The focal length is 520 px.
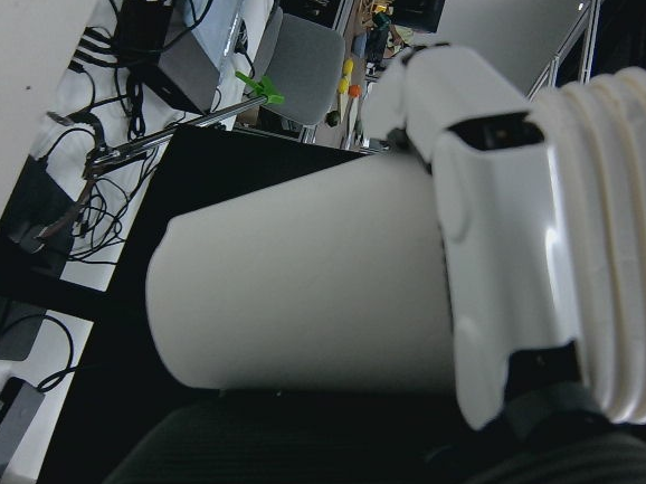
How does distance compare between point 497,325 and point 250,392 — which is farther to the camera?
point 250,392

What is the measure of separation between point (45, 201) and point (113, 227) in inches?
8.37

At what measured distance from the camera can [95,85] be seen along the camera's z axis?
68.7cm

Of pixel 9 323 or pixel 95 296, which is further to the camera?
pixel 9 323

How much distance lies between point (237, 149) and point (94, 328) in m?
0.28

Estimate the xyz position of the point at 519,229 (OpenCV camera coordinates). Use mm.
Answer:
(32, -2, 83)

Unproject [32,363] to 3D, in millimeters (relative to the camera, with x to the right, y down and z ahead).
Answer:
(-379, 160, 684)

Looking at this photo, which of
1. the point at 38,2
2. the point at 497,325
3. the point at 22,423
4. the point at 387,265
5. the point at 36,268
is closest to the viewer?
the point at 497,325

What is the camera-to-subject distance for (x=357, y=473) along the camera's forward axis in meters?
0.09

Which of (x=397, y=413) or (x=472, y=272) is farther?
(x=397, y=413)

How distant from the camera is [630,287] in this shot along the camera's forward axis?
0.291 feet

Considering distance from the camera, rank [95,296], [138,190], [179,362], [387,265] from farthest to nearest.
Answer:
[138,190], [95,296], [179,362], [387,265]

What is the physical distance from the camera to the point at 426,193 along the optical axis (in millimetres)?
108

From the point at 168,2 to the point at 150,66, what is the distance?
105 mm

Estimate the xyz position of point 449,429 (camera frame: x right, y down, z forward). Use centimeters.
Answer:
(2.6, 3.9, 10.6)

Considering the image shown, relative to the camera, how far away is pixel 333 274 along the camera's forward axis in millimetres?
111

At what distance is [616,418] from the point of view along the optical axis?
0.09m

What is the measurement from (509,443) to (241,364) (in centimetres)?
6.4

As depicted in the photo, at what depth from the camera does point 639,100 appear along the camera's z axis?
89mm

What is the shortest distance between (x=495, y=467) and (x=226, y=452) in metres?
0.05

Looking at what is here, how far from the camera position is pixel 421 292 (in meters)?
0.11

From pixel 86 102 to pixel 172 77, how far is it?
127 mm

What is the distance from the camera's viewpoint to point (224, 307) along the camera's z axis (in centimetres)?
12.1
